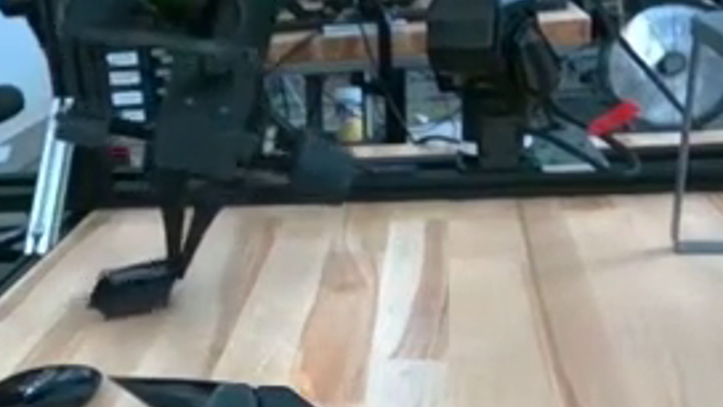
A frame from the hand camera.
Q1. How far away does the spot at pixel (596, 283) sit from the point where this was shot in metres? Number only.
A1. 0.580

Q2. The spot at pixel (641, 376) from the spot at pixel (604, 251), distance in metres? Number only.
A2. 0.173

Q3. Say how far the spot at pixel (208, 349) is from the spot at pixel (506, 35). (in metres) Number only.
A3. 0.348

